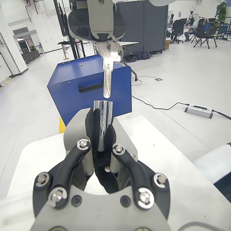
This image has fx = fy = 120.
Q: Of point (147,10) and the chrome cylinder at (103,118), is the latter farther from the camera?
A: nope
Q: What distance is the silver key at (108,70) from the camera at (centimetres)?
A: Roughly 12.1cm from the viewpoint.
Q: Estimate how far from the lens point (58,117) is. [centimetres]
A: Roughly 174.9cm.
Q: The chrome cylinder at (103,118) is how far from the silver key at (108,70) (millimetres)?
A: Looks like 50mm.
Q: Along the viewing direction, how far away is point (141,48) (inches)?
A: Depth: 166.4in.
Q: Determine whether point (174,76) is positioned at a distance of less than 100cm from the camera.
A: nope
